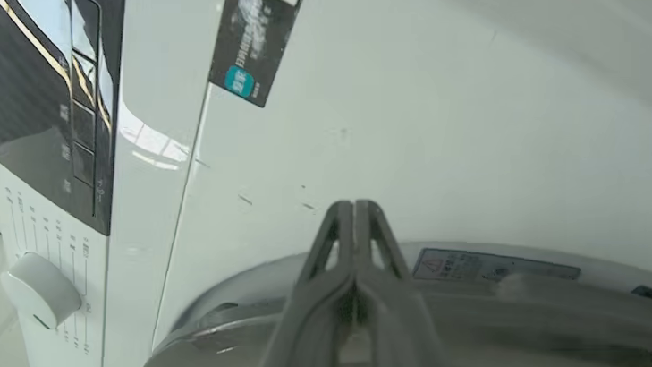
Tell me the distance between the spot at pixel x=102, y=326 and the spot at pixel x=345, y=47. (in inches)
11.6 in

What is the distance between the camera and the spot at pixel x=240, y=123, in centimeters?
19.9 cm

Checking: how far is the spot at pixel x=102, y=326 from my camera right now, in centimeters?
34.0 cm

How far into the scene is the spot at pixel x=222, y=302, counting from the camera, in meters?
0.269 m

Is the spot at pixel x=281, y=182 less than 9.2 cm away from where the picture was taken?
no

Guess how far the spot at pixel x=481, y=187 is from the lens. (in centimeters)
18.9 cm

